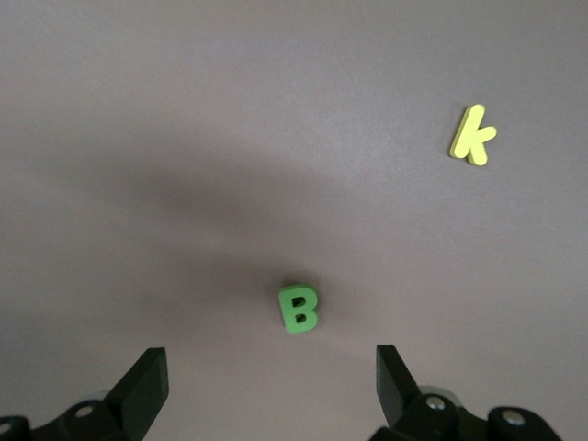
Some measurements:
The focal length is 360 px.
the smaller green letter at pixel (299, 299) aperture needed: 22 mm
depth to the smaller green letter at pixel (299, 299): 241 mm
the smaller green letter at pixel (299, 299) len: 33 mm
